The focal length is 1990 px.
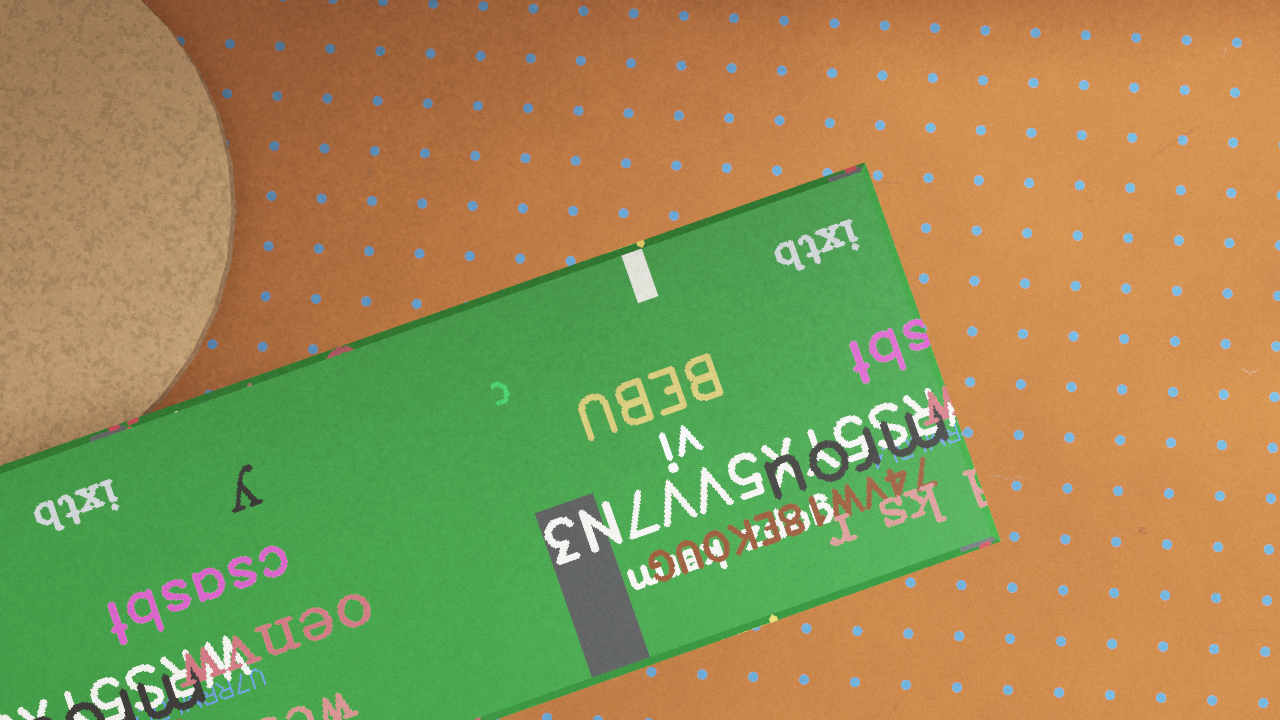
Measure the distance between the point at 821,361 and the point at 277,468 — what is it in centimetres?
5.2

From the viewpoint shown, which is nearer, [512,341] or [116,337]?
[512,341]

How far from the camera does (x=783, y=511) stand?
0.19m

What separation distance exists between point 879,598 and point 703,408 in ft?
0.55

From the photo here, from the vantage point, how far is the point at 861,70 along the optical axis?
0.35 meters

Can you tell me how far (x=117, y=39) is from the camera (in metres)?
0.35

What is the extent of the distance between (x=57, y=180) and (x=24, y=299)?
0.84 inches

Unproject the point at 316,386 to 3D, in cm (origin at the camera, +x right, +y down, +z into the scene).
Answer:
(-3.0, 0.2, 18.6)

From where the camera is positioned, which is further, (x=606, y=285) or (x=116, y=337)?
(x=116, y=337)

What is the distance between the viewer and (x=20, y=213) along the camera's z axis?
0.34 metres

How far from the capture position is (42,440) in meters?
0.34

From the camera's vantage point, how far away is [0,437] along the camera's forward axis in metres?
0.34

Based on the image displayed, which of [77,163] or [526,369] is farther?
[77,163]

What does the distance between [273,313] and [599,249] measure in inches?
2.29

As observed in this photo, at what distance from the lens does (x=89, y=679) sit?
0.18 metres

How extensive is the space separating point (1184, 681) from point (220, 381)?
17.6cm

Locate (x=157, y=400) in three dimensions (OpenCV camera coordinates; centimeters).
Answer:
(-8.4, 0.7, 34.5)

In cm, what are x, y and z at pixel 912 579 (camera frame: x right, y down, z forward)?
(4.7, 3.8, 34.6)

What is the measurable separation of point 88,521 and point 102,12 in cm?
18.3

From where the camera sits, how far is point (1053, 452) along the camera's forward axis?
1.137 feet

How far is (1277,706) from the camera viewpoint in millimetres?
345
